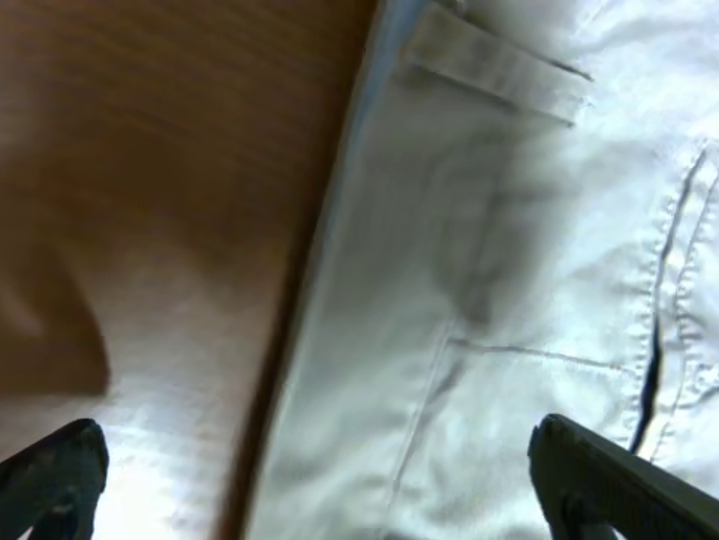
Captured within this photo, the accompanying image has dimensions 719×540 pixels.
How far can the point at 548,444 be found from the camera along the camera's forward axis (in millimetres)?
91

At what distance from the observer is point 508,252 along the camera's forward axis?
0.143 meters

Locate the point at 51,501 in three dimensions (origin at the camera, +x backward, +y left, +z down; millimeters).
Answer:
(-74, 50, 37)

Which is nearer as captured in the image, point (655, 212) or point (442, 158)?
point (442, 158)

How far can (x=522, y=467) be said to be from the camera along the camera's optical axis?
0.546 feet

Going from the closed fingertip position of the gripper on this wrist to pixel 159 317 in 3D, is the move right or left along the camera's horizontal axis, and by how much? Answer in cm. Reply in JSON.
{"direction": "left", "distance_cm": 3.6}

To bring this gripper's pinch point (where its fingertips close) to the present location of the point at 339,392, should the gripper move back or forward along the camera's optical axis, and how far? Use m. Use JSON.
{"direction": "forward", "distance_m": 0.035}

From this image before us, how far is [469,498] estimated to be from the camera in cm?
15.9

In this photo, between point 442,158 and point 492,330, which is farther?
point 492,330

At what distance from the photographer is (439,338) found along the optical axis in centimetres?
14.0

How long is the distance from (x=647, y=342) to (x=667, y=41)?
0.324 ft

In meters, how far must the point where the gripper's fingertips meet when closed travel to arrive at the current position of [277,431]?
0.034

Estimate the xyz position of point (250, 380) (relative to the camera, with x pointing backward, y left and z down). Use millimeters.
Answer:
(-118, 27, 27)

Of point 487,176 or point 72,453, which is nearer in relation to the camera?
point 72,453

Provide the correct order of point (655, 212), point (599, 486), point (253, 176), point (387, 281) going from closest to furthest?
point (599, 486) < point (253, 176) < point (387, 281) < point (655, 212)

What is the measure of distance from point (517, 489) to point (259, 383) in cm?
10.3

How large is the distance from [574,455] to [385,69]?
88mm

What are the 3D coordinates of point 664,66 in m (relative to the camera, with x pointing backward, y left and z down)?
(-0.153, -0.091, -0.061)

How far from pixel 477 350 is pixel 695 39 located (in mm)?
115

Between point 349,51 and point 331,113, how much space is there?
14 mm

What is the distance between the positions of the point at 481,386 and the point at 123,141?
11.9cm

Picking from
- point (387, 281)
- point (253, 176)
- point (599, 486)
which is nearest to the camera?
point (599, 486)

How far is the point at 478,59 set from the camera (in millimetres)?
124

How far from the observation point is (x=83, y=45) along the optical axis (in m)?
0.087

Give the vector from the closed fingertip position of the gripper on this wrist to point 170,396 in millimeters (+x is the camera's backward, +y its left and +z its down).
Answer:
(-15, 35, -4)

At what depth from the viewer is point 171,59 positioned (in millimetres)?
94

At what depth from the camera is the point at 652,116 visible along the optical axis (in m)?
0.156
